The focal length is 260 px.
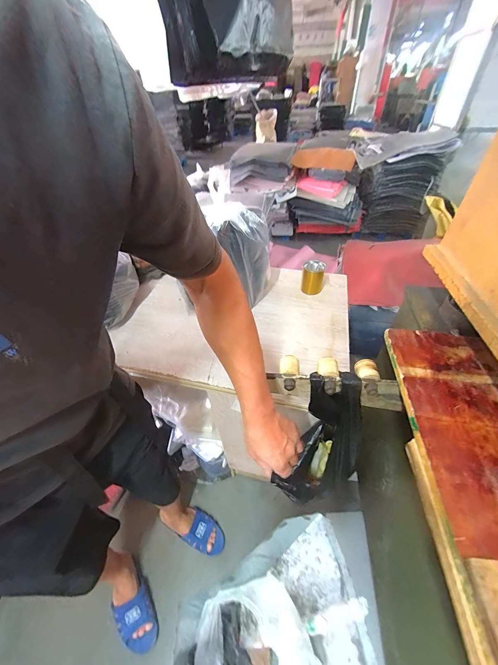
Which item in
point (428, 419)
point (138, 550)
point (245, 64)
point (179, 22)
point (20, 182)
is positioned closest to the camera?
point (20, 182)

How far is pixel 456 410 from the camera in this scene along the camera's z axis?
402 millimetres

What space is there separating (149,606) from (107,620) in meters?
0.126

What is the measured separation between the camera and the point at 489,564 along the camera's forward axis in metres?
0.256

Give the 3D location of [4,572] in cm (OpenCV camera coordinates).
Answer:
(-40.0, 39.3, 42.7)

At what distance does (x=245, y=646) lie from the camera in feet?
1.218

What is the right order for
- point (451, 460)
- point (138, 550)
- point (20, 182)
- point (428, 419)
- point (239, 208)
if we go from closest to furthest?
1. point (20, 182)
2. point (451, 460)
3. point (428, 419)
4. point (239, 208)
5. point (138, 550)

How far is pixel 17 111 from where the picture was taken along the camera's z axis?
0.135 metres

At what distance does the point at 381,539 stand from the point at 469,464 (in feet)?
1.906

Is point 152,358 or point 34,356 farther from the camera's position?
point 152,358

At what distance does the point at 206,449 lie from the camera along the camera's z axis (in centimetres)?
98.2

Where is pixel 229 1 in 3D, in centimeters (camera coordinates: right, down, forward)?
(-3.1, -53.6, 42.2)

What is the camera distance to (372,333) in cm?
135.7

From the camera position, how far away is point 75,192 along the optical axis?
16.1 centimetres

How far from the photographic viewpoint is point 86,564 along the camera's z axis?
1.798ft

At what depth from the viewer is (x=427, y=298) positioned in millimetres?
632

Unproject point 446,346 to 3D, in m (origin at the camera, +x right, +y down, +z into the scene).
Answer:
(0.372, 0.026, 0.490)

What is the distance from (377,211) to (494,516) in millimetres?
2598

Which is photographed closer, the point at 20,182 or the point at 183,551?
the point at 20,182

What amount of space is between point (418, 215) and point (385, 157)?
1.854 feet

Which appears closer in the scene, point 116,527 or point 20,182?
point 20,182

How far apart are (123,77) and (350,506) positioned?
1.317m

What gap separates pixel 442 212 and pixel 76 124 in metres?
2.600
